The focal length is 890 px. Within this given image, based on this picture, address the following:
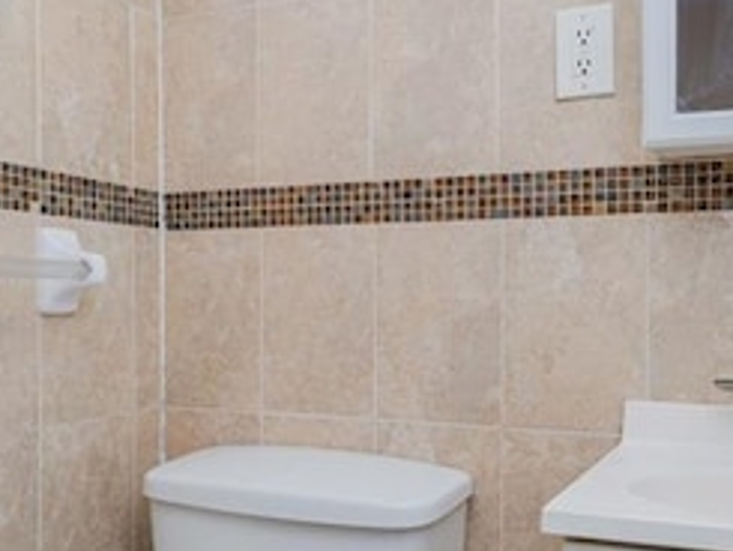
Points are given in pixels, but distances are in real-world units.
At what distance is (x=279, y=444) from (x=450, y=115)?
58 cm

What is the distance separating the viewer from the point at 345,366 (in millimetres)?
1378

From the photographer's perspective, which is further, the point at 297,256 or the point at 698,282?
the point at 297,256

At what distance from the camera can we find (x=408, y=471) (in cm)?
124

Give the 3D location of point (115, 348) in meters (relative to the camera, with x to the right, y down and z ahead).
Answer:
(-0.39, 0.12, 1.44)

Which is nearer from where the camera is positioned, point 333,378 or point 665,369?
point 665,369

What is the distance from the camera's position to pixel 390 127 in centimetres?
135

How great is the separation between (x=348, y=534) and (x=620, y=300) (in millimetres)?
473

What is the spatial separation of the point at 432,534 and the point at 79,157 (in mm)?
763

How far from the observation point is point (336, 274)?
139 centimetres

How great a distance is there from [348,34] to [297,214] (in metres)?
0.29

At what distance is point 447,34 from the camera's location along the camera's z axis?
1.31 m

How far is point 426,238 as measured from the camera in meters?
1.32

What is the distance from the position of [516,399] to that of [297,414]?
0.36m

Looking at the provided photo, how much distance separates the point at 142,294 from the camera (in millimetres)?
1496

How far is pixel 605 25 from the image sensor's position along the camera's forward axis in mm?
1197

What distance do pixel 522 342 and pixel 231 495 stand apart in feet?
1.47

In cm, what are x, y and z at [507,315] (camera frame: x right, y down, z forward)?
(20, 6, 126)

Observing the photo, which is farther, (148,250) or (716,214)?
(148,250)

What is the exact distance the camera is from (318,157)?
55.5 inches

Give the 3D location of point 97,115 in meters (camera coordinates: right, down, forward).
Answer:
(-0.41, -0.25, 1.41)
